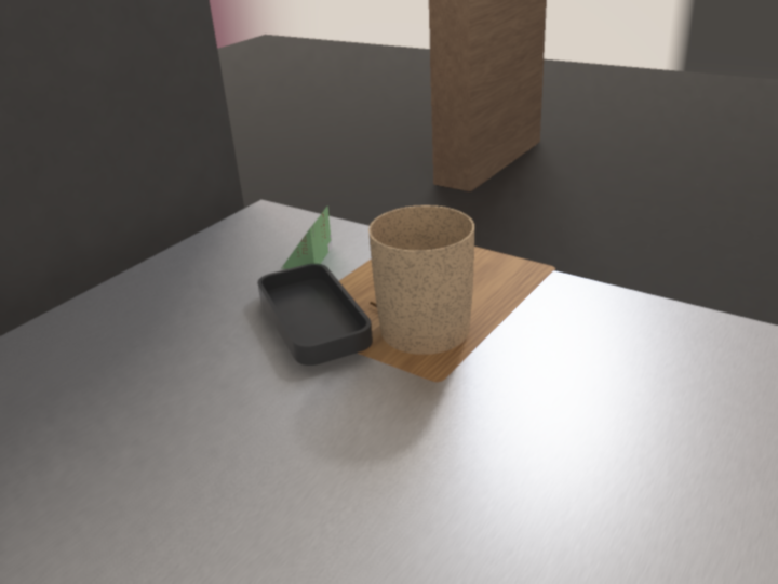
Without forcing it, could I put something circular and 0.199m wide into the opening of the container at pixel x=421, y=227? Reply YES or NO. NO
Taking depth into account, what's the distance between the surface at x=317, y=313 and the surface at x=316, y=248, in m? 0.156
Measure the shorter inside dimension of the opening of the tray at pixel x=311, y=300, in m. 0.099
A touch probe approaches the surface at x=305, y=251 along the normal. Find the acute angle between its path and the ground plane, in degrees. 0
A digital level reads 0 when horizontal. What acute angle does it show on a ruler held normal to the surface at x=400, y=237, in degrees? 1
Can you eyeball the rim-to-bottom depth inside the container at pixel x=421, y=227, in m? 0.153
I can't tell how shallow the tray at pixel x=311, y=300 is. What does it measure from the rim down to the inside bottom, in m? 0.024
